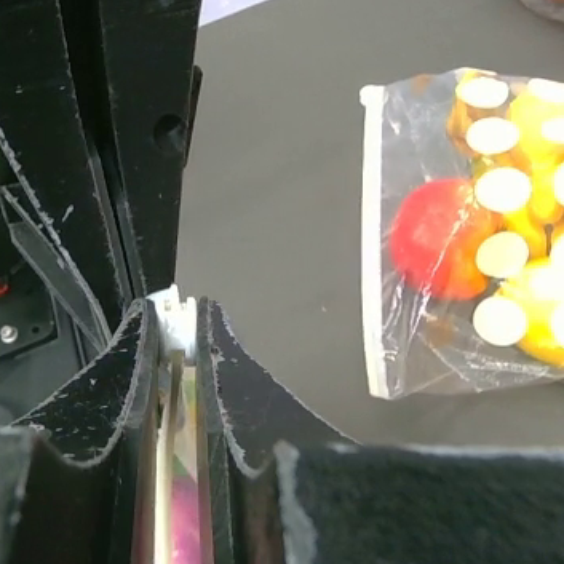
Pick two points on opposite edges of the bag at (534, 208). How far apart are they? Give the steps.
True size ≈ 19.4 cm
Edges: (534, 79), (534, 382)
Size in the image = 382 − 79 = 303 px
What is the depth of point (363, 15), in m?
0.67
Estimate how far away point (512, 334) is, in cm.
36.9
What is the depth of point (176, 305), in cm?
13.8
